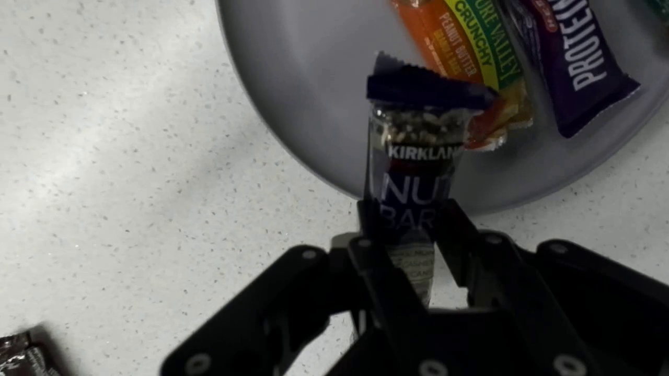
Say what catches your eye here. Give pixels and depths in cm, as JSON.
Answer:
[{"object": "plate", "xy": [292, 99], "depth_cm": 23.0}, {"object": "bar", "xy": [418, 172], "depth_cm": 13.7}]

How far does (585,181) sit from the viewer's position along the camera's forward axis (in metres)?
0.25

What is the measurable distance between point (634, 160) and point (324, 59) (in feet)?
0.69

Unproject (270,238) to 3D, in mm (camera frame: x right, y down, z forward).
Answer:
(-48, 39, 271)

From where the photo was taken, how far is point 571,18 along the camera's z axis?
18.7 centimetres

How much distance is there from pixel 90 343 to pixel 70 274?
65 millimetres

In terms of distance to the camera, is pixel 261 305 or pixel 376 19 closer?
pixel 261 305

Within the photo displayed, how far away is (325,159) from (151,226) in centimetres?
13.5

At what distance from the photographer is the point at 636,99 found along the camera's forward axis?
226 millimetres

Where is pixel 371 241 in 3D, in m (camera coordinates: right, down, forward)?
(0.011, 0.019, 0.127)

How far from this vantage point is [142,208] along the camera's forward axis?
0.26 meters

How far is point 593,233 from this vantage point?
26.7cm

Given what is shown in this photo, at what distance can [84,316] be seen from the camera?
0.972ft

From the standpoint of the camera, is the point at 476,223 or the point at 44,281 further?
the point at 44,281

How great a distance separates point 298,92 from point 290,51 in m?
0.02

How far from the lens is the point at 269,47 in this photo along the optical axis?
22.1 cm

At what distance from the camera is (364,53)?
8.84 inches

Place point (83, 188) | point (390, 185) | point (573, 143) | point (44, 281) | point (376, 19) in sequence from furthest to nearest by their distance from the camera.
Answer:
point (44, 281), point (83, 188), point (573, 143), point (376, 19), point (390, 185)
